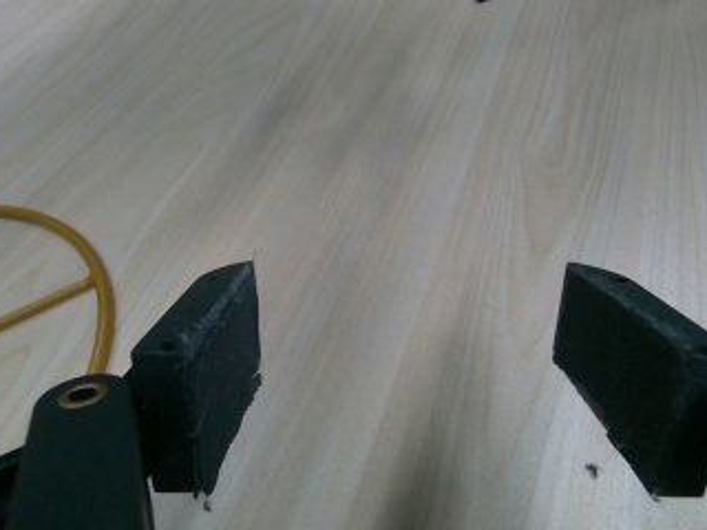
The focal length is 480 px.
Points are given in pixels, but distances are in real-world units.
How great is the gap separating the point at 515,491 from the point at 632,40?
0.253 m

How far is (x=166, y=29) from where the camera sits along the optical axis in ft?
0.974

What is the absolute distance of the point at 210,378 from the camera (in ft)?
0.252

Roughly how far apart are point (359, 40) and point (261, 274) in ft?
0.545

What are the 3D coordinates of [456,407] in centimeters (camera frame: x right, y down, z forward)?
(3.3, 4.6, 15.2)

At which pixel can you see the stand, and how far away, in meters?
(27,310), 0.183 meters

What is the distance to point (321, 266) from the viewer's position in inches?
7.38

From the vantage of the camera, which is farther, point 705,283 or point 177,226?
point 177,226

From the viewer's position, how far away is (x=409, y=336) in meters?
0.168

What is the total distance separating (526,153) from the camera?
216 millimetres

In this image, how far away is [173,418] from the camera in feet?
0.235

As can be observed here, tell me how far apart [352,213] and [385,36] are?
0.448 ft

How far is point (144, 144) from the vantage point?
236mm

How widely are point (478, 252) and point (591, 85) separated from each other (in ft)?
0.417

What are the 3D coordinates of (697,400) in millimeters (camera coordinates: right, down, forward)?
(50, 20, 67)

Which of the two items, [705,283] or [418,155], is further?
[418,155]

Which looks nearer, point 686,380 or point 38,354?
point 686,380

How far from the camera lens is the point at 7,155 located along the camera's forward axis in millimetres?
238
